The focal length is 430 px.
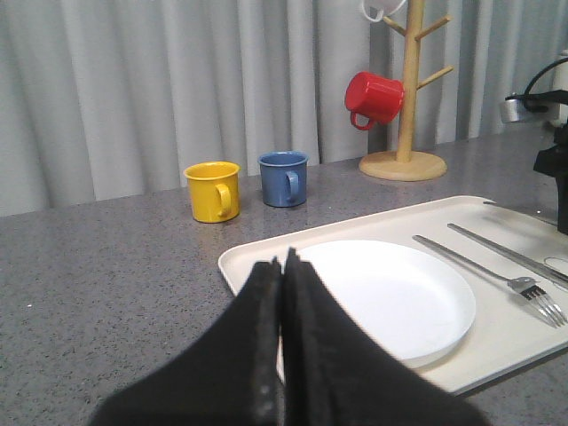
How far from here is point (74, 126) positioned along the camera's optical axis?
67.9 centimetres

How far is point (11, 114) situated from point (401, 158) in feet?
2.048

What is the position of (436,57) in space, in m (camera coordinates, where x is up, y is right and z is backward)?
(0.270, 0.300, -0.869)

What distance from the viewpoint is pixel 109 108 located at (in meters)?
0.674

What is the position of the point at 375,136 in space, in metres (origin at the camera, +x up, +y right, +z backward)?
(0.117, 0.187, -0.894)

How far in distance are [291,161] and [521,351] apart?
408mm

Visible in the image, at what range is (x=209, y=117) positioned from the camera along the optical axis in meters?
0.745

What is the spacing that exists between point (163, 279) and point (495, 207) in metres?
0.441

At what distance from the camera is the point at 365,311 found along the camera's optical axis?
1.295ft

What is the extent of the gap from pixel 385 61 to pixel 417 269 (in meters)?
0.524

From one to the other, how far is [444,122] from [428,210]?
392 mm

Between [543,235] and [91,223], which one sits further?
[91,223]

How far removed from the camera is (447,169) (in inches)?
30.66

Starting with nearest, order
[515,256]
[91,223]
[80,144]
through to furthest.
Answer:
[515,256]
[91,223]
[80,144]

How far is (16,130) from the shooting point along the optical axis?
63.9 centimetres

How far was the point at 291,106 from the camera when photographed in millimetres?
797

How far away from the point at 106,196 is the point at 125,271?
263 millimetres

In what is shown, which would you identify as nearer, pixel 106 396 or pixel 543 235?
pixel 106 396

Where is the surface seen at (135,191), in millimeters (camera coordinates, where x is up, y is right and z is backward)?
(3, -250, -730)

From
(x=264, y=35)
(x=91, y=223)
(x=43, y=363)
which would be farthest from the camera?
(x=264, y=35)

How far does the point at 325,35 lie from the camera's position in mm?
786

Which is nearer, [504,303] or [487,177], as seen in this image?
[504,303]

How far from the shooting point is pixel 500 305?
0.396m
